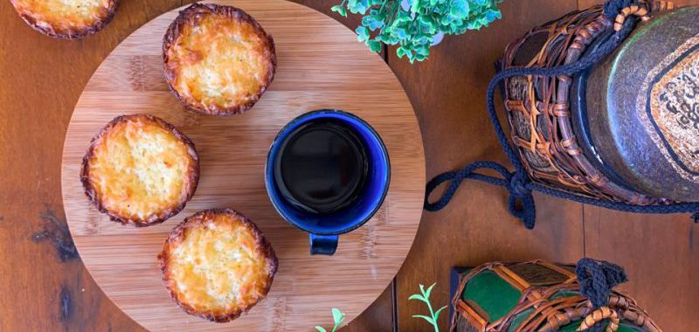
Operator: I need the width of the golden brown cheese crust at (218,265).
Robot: approx. 79 mm
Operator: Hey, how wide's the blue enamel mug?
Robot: approx. 81 mm
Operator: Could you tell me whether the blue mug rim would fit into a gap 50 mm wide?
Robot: no
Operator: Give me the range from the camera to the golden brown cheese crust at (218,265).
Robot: approx. 592 mm
